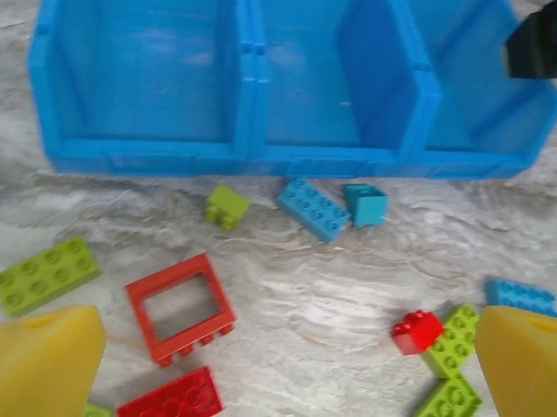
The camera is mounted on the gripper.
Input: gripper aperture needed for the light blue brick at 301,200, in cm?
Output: 3.4 centimeters
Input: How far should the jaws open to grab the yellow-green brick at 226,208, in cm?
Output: 3.3 centimeters
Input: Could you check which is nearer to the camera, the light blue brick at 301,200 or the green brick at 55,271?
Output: The green brick
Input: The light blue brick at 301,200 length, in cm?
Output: 6.3 centimeters
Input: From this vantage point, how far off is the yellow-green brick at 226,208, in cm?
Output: 31.9 centimeters
